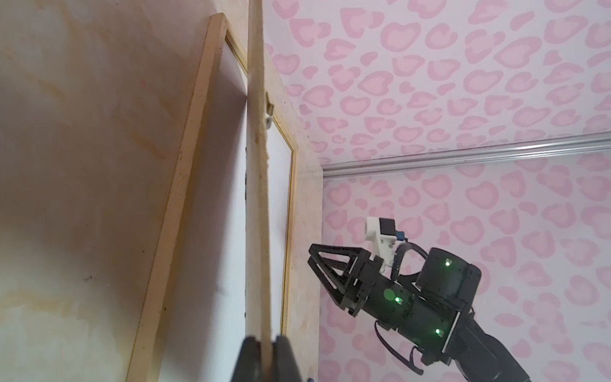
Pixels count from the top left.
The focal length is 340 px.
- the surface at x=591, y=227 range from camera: 0.845 meters.
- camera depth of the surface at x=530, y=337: 0.795 meters.
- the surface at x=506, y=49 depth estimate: 0.691 meters.
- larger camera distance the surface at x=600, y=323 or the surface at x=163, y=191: The surface at x=600, y=323.
